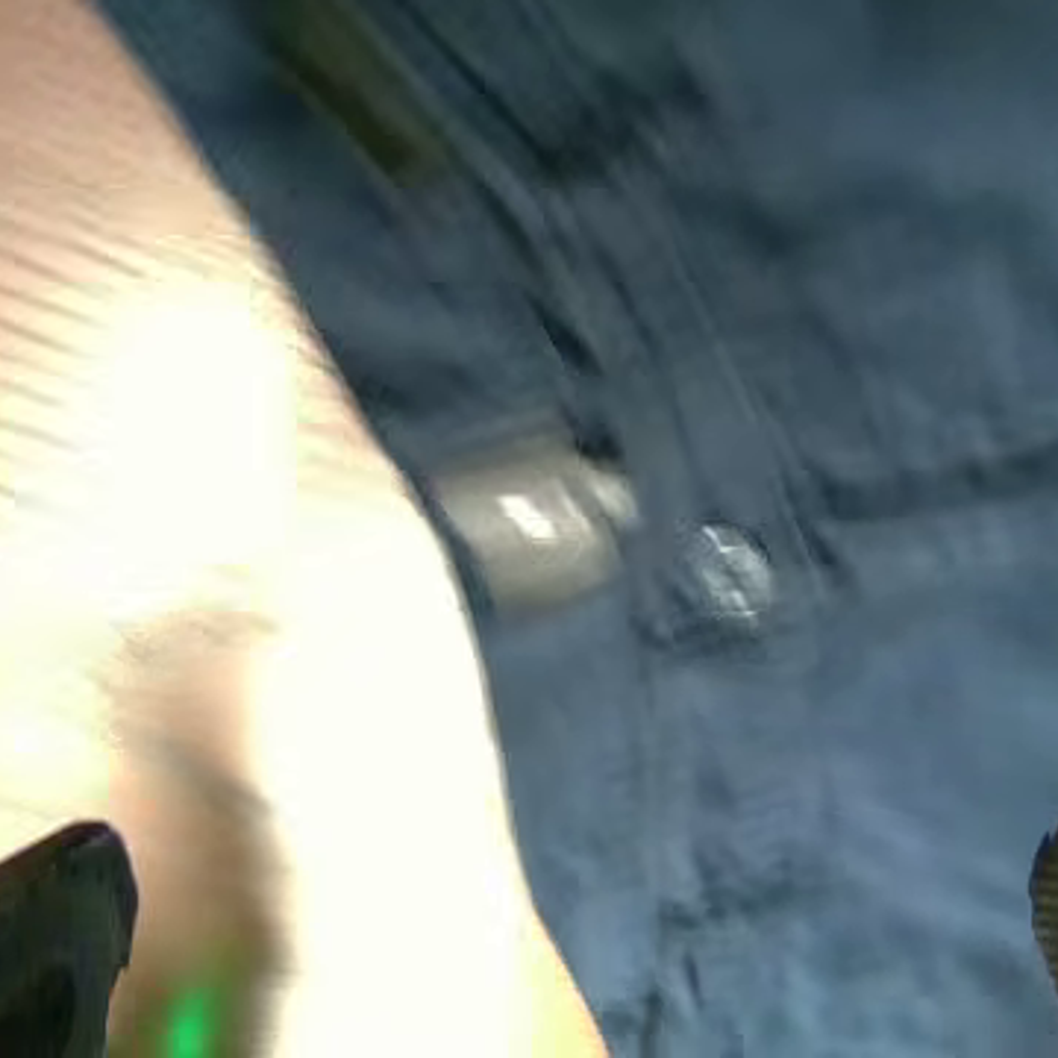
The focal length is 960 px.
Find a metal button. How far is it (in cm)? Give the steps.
Location: (733, 574)
Opposite edges: (696, 585), (769, 564)
Span in the image = sqrt((769 - 696)^2 + (585 - 564)^2) = 76 px
Actual span ≈ 1.9 cm
Distance = focal length * actual span / span in the image = 960 * 1.9 / 76 = 24.0 cm
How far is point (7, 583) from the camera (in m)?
0.20
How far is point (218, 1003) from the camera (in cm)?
26.9
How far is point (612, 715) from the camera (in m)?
0.24
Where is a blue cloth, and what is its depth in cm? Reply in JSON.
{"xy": [1000, 289], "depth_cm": 20.9}
